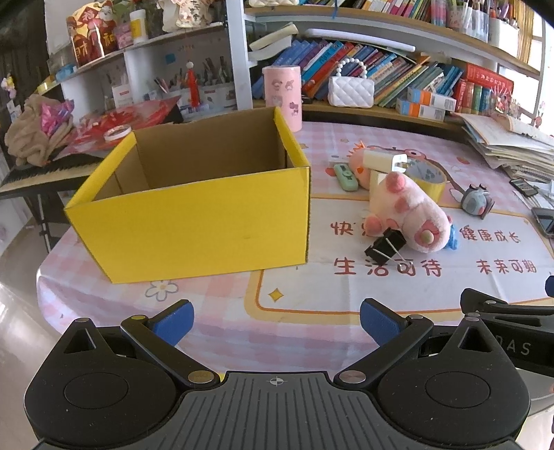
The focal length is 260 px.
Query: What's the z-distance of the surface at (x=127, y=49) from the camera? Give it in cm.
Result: 57.0 centimetres
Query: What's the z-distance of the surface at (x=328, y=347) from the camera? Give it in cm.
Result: 21.4 centimetres
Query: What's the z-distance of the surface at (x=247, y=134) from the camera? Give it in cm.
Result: 38.8 centimetres
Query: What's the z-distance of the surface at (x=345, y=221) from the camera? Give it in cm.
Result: 33.2 centimetres
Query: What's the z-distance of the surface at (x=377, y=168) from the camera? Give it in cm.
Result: 32.6 centimetres
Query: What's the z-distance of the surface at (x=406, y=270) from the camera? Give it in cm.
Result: 26.7 centimetres
